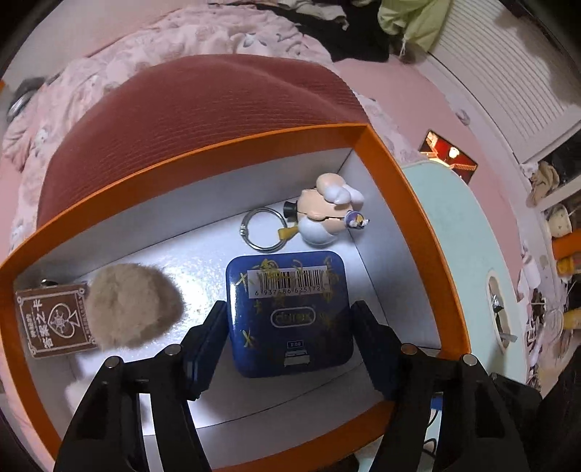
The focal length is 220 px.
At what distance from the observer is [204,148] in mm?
82

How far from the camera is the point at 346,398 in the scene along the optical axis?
0.389 feet

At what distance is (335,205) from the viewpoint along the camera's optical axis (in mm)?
116

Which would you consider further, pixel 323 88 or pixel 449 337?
pixel 323 88

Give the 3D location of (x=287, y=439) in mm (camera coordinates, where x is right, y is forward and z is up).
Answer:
(-3, 105, -123)

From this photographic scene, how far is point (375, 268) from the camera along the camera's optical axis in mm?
135

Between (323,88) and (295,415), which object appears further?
(323,88)

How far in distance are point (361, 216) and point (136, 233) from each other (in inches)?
5.05

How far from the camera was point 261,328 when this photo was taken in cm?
10.2

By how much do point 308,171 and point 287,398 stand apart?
0.451 feet

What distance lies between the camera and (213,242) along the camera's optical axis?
0.135m

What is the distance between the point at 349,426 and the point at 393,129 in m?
0.462

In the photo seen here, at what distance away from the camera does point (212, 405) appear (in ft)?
0.347

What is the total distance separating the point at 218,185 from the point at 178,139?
0.045 metres

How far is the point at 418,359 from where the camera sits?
6.6cm

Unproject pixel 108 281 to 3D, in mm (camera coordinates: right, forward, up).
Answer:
(-99, 91, -18)

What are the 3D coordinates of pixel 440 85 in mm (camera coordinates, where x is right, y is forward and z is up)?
(567, 543, 618)

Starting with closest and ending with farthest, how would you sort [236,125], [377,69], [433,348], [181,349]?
[181,349] → [433,348] → [236,125] → [377,69]

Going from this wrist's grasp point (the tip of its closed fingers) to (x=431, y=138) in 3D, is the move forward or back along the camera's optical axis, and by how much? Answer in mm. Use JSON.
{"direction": "forward", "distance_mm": 251}

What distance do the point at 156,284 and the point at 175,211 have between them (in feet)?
0.138

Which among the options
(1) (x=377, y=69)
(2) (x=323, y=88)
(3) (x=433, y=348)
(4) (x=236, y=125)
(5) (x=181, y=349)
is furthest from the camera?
(1) (x=377, y=69)

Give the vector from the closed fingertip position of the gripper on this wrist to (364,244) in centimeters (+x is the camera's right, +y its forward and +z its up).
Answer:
(4.6, 0.7, 3.7)

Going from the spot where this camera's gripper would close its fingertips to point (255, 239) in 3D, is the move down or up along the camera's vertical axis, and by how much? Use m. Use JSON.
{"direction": "up", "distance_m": 0.040}

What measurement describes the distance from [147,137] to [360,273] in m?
0.165

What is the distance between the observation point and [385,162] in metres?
0.100

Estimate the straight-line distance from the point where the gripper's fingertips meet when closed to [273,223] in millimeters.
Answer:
54
